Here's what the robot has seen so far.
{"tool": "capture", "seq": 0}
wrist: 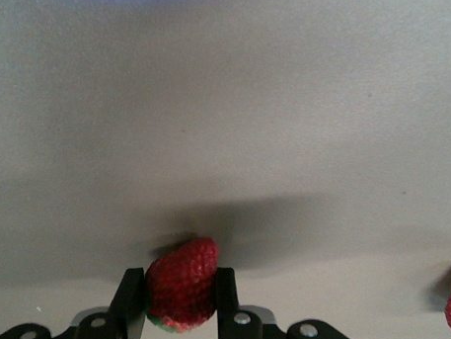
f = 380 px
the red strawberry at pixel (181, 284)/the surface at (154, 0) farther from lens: the red strawberry at pixel (181, 284)
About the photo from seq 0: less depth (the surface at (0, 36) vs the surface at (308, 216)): the surface at (0, 36)
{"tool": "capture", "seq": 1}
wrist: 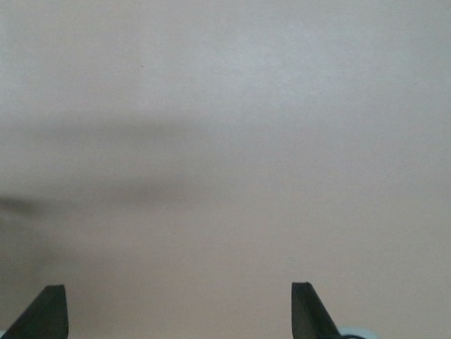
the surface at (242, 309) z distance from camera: 64 centimeters
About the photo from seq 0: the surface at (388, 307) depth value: 19 centimeters
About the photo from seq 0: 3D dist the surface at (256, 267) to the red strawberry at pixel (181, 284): 4 centimeters
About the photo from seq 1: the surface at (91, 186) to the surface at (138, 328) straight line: 25 centimeters
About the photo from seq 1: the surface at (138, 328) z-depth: 64 centimeters
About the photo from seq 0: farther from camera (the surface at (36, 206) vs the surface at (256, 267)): the surface at (256, 267)
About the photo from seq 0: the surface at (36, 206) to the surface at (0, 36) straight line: 7 centimeters
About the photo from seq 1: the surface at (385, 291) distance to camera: 64 centimeters
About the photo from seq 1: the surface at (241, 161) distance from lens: 58 centimeters
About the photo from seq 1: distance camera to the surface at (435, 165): 60 centimeters
